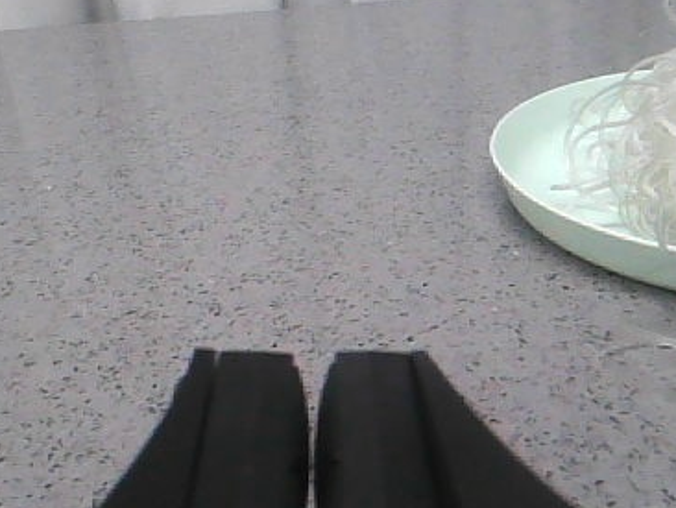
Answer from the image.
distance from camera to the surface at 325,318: 29 cm
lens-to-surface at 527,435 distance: 23 cm
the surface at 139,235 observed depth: 35 cm
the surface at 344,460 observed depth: 9 cm
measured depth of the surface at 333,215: 36 cm
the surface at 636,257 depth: 28 cm
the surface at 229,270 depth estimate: 32 cm
